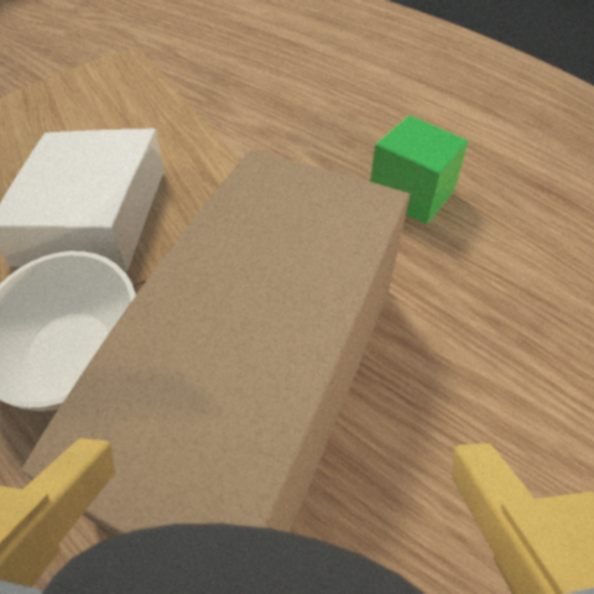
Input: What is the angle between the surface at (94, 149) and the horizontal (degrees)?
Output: 0°.
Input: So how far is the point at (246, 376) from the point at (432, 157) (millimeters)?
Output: 211 millimetres.
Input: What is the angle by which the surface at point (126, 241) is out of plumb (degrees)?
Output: 0°.
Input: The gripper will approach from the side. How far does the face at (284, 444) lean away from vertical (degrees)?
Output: 90°.
